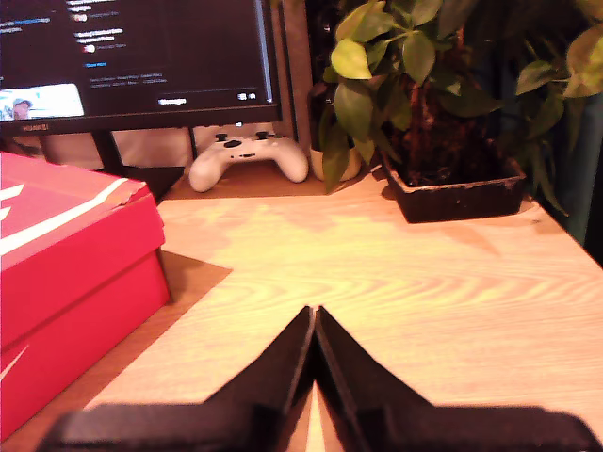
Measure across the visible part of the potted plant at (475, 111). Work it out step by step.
Physical size ≈ 25.0 cm
Edges: (323, 111), (579, 111)
Size in the image = 579 − 323 = 256 px
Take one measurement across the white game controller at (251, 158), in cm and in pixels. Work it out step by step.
Physical size ≈ 14.7 cm
Edges: (192, 164), (303, 153)
Size in the image = √((303 − 192)² + (164 − 153)²) = 112 px
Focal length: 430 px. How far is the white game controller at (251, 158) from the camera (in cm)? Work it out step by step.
Depth = focal length × physical size ÷ size in the image = 430 × 14.7 ÷ 112 = 56.4 cm
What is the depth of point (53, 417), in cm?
28.4
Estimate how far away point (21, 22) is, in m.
0.429
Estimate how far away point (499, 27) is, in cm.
36.9
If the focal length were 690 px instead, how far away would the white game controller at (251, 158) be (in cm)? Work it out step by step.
Depth = focal length × physical size ÷ size in the image = 690 × 14.7 ÷ 112 = 90.6 cm
